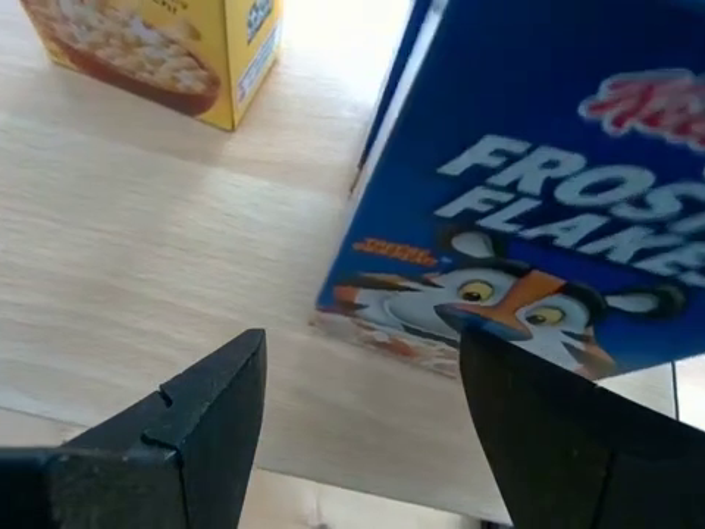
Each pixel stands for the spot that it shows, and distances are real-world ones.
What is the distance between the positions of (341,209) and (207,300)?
0.05m

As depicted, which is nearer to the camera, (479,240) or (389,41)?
(479,240)

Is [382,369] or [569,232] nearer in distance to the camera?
[569,232]

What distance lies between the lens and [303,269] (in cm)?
15.4

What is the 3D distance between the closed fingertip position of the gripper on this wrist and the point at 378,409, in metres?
0.04

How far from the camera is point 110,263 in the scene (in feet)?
0.47

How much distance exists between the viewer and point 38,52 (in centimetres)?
16.4

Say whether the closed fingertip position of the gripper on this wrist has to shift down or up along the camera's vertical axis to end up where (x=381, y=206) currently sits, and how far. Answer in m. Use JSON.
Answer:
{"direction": "up", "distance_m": 0.028}

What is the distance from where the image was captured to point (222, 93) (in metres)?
0.15

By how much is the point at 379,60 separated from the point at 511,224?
141 millimetres

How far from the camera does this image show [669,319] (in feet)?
0.28

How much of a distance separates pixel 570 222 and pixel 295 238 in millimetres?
101

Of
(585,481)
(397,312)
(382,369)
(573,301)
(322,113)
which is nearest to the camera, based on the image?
(585,481)

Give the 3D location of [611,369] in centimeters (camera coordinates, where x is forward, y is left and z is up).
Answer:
(11.2, -5.9, -2.4)

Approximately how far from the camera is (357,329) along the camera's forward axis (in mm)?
134

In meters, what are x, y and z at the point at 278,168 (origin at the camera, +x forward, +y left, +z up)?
(0.166, 0.026, 0.034)

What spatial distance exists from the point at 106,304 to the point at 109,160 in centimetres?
5.0

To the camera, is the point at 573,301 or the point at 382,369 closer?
the point at 573,301

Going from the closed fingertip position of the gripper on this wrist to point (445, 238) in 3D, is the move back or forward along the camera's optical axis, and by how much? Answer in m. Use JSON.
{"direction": "back", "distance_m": 0.028}

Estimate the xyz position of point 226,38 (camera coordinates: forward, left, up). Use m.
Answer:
(0.128, 0.035, 0.062)

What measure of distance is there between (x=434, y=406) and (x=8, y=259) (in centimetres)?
13.7

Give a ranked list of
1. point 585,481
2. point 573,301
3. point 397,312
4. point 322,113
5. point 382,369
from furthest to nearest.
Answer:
point 322,113 → point 382,369 → point 397,312 → point 573,301 → point 585,481

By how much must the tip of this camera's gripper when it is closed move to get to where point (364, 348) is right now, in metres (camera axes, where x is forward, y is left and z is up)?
(0.038, 0.000, -0.008)

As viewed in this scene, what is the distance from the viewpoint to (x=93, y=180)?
151 mm

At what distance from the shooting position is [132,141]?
0.521ft

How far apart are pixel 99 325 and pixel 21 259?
0.03 meters

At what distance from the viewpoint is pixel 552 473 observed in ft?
0.24
